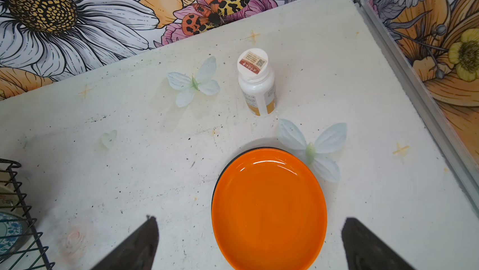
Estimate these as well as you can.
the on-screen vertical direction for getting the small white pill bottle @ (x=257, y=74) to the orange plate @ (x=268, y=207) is down
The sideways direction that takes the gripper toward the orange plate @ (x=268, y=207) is right.
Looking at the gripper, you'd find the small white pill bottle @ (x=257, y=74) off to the right in this shot.
